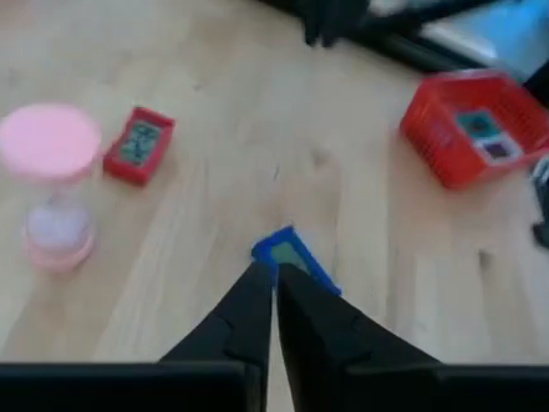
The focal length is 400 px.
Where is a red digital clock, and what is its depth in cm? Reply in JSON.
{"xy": [133, 157], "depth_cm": 29.6}
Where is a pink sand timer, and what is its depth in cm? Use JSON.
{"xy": [47, 140], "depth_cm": 18.0}
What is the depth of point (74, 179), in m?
0.18
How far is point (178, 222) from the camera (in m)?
0.29
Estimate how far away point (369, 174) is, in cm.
38.0
